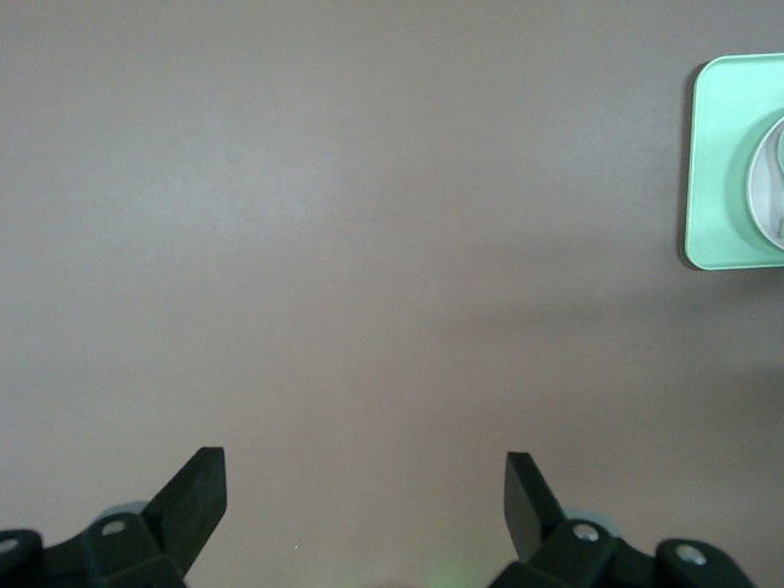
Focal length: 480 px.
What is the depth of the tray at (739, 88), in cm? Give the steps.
Actual span: about 26.6 cm
Opposite edges: (734, 56), (734, 267)
Apparent span = 267 - 56 = 211 px
Distance from the camera = focal length * actual span / apparent span = 480 * 26.6 / 211 = 60.5 cm
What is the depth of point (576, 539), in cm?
10.2
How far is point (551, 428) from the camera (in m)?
0.674
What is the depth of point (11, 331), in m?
0.641
